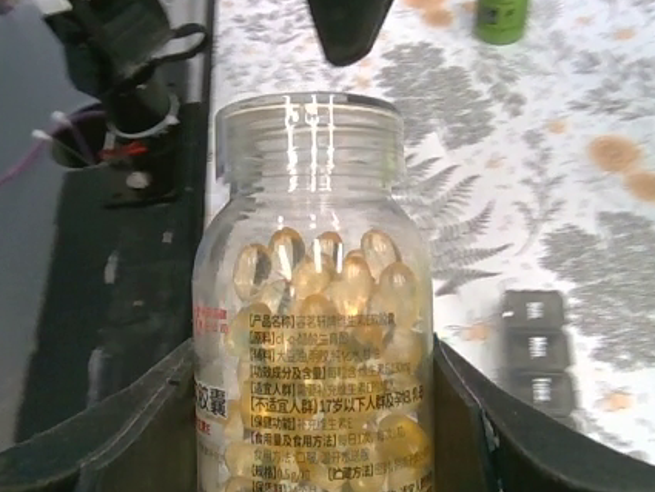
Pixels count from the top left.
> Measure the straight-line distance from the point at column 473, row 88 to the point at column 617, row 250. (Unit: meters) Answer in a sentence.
The straight-line distance between the point at column 473, row 88 and the point at column 617, row 250 is 0.204 m.
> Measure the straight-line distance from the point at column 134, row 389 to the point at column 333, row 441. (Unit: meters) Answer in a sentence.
The straight-line distance between the point at column 134, row 389 and the point at column 333, row 441 is 0.037 m.
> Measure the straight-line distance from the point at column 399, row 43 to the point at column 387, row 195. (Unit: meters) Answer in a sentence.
The straight-line distance between the point at column 399, row 43 and the point at column 387, row 195 is 0.525 m.
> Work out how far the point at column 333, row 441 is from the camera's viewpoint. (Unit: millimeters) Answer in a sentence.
Looking through the camera, the point at column 333, row 441 is about 105 mm away.
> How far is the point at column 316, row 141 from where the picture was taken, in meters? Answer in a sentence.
The range from the camera to the point at column 316, row 141 is 0.112 m.
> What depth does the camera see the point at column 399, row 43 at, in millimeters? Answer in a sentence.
The point at column 399, row 43 lies at roughly 608 mm from the camera.
